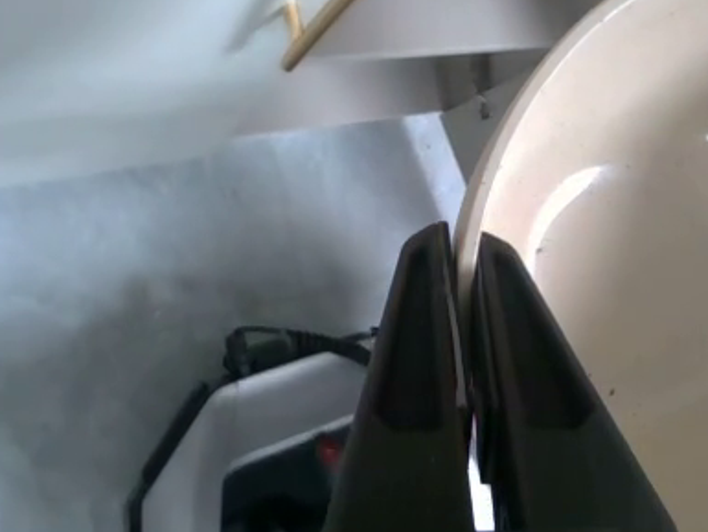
point column 624, row 370 or point column 171, row 267 nearer to camera
I'd say point column 624, row 370.

I want to know how far point column 45, row 337 is from the camera. A rough figure will do.
Roughly 83 centimeters.

Point column 83, row 242 is less than 39 centimeters from camera, true? True or false?
false

